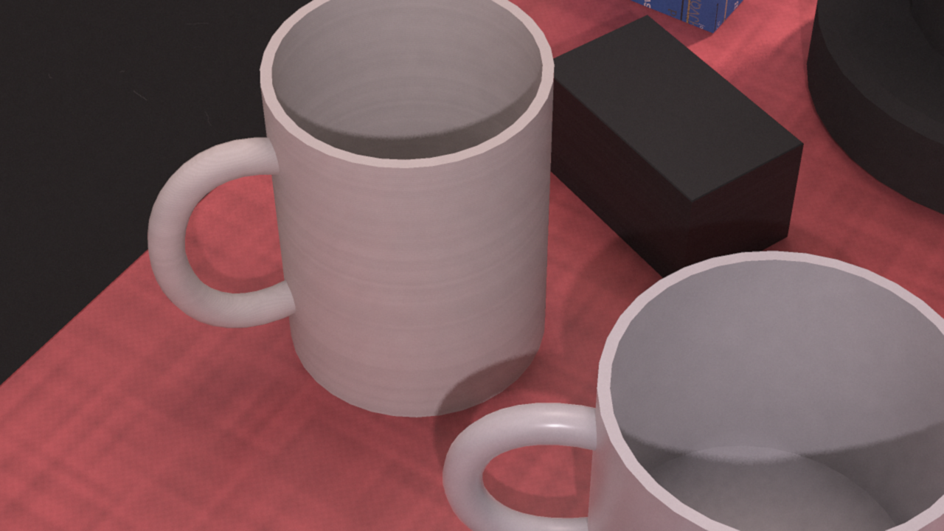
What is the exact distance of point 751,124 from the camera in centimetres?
53.5

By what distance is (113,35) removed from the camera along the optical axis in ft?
6.778

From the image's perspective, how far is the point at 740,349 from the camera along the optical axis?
467 millimetres

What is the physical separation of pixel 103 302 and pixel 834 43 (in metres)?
0.245

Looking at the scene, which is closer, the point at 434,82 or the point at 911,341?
the point at 911,341

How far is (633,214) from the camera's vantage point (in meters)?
0.545

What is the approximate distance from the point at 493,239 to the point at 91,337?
139 mm

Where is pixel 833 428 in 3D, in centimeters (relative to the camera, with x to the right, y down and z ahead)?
(9.8, 4.4, 48.1)

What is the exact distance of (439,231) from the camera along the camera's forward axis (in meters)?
0.456

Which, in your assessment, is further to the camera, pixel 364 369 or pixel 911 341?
pixel 364 369

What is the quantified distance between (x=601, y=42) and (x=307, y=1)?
158.3 centimetres

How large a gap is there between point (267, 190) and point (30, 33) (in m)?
1.580

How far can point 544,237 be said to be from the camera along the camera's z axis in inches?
19.56

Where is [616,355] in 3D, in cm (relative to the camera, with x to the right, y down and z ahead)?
(3.4, 2.1, 42.4)

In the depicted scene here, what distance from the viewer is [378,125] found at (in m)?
0.525

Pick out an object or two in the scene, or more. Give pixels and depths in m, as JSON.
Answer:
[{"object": "mug", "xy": [391, 237], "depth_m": 0.457}]

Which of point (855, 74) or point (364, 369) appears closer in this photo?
point (364, 369)

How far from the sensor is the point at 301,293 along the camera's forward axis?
1.627 feet
